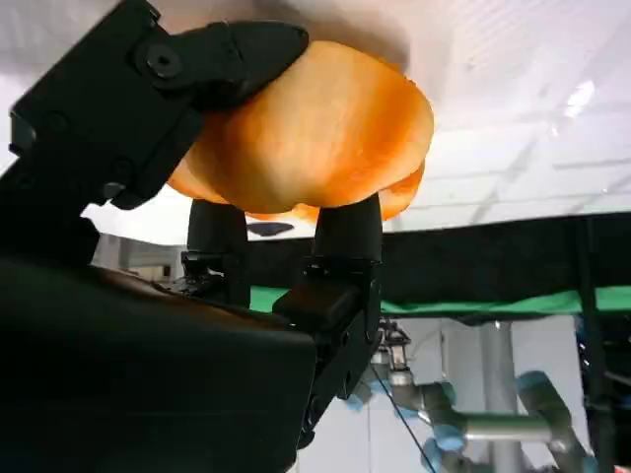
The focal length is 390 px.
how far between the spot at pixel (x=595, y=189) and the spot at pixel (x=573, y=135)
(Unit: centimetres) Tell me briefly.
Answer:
My estimate is 13.3 centimeters.
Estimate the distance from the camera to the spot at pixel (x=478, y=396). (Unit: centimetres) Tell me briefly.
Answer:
161.0 centimeters from the camera.
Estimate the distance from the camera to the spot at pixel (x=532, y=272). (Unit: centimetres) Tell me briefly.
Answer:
70.7 centimeters.
